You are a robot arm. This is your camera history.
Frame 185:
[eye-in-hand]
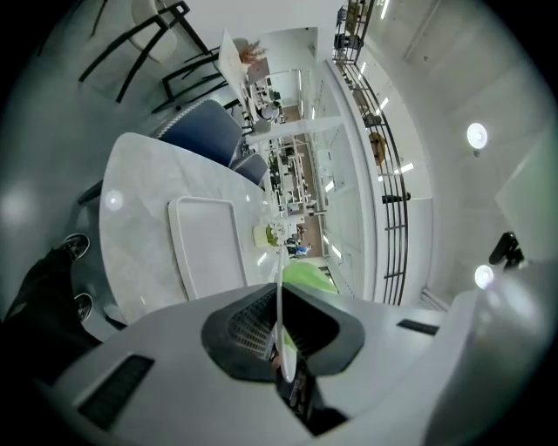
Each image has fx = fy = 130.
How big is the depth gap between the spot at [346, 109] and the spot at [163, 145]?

Approx. 2.11 m

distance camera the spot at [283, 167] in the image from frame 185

Approx. 2.96 m

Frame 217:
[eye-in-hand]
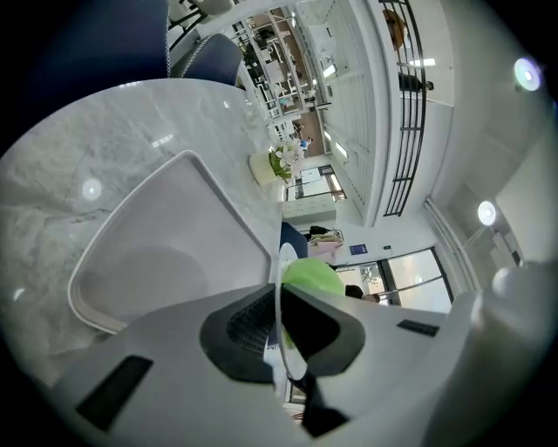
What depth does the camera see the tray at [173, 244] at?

Approx. 0.16 m

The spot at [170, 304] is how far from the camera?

Approx. 0.13 m

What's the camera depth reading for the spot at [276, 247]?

Approx. 0.59 m

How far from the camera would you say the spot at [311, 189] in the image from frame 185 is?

Approx. 3.19 m

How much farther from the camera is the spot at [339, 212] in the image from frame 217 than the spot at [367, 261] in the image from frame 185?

1.36 m

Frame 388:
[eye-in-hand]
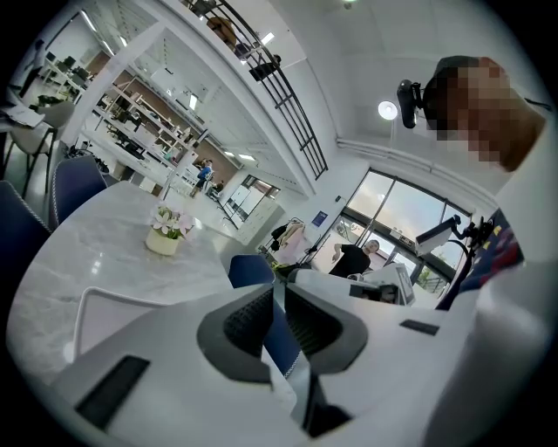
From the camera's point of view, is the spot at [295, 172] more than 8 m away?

No

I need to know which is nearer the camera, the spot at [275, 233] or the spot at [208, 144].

The spot at [275, 233]

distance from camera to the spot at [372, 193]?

Approx. 3.03 m

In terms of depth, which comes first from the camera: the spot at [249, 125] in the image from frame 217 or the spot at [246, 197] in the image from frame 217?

The spot at [246, 197] in the image from frame 217

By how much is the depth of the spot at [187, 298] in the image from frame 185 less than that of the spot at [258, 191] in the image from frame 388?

4.87 m

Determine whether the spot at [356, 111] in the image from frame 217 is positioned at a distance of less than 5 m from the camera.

Yes

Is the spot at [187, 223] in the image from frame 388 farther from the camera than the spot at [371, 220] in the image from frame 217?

No

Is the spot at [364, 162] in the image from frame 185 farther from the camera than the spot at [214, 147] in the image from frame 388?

No

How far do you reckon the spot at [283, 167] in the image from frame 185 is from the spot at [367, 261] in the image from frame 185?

Approx. 2.92 m

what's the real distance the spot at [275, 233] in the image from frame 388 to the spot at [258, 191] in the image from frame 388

Approx. 2.34 m

